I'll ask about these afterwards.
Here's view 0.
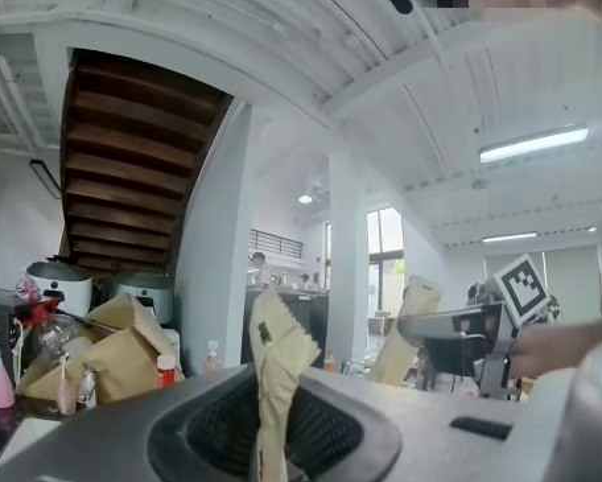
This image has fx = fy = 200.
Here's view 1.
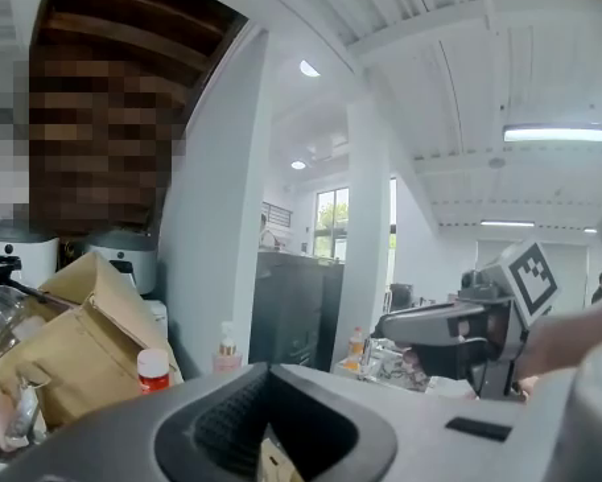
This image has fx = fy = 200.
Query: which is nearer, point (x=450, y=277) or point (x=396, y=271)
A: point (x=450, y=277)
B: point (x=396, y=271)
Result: A
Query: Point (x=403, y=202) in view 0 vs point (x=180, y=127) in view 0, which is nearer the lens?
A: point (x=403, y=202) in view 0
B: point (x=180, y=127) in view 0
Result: B
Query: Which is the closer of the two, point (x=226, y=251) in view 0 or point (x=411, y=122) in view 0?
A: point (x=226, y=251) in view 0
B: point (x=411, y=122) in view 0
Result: A
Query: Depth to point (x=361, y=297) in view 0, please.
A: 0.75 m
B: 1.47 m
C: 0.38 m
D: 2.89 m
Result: B
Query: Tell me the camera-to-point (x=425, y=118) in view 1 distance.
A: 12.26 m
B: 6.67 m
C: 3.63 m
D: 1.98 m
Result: D
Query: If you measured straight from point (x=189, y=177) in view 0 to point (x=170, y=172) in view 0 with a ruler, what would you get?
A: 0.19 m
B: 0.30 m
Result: A
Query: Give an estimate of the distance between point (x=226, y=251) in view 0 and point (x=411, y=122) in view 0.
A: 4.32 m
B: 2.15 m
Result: B
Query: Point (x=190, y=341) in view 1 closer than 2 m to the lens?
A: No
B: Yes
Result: B
